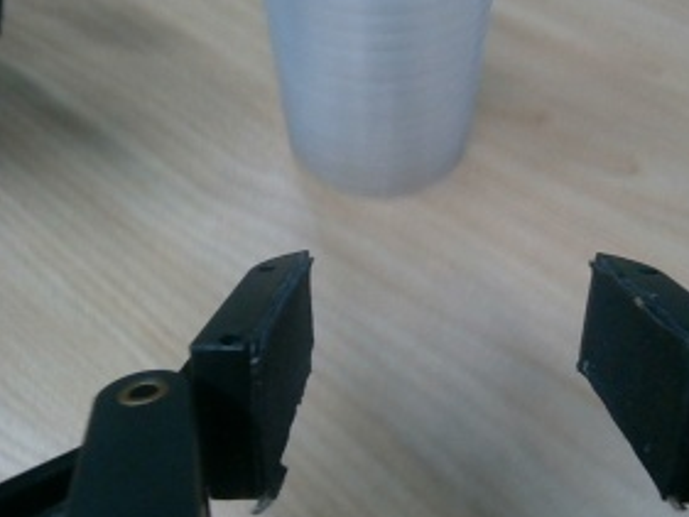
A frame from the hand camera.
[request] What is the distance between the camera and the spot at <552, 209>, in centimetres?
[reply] I'd estimate 18.9 centimetres.
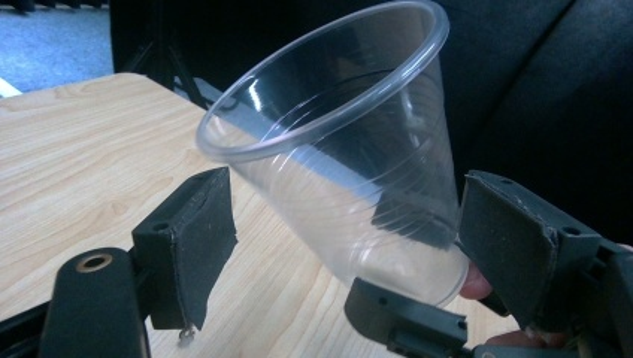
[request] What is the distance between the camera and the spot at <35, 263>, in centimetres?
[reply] I'd estimate 21.8 centimetres.
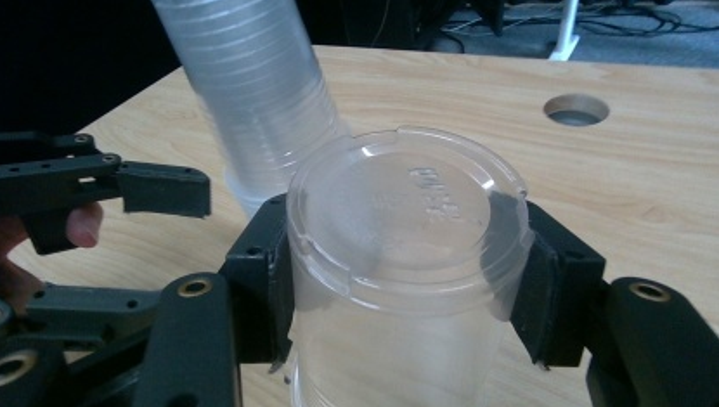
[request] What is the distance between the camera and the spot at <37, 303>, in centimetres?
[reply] I'd estimate 11.4 centimetres.
